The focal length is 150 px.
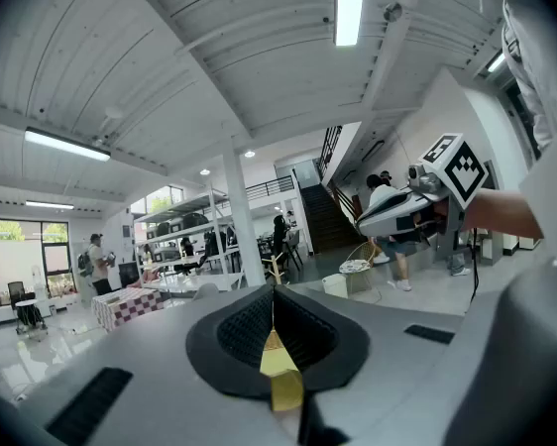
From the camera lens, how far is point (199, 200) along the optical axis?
201.0 centimetres

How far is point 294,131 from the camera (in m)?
2.108

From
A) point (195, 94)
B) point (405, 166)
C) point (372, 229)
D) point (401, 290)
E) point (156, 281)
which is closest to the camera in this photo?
point (372, 229)

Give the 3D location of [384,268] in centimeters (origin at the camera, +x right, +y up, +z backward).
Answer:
(155.7, -68.6, -194.2)

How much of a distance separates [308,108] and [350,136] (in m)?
1.326

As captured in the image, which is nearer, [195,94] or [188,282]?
[195,94]

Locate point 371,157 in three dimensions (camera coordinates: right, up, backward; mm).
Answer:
(2723, 1873, -3735)

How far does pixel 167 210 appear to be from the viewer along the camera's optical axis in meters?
1.993

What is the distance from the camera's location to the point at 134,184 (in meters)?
2.565

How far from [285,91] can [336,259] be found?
3041mm

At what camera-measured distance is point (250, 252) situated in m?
2.192

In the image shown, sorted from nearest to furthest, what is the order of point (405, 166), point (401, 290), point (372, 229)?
point (372, 229) < point (401, 290) < point (405, 166)

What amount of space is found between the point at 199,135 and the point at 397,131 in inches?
164.39

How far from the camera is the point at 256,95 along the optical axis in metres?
1.505

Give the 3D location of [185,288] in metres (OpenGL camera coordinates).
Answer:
(-1.318, -0.975, -1.859)

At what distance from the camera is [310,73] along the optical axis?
1.292 m

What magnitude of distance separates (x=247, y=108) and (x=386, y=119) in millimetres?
2941

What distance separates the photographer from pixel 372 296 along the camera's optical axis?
69.19 inches

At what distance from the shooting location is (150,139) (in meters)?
1.591

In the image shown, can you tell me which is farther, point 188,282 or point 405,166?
point 405,166

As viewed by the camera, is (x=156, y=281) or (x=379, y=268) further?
(x=156, y=281)

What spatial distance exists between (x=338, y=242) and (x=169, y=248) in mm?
3894

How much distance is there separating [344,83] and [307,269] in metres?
3.129
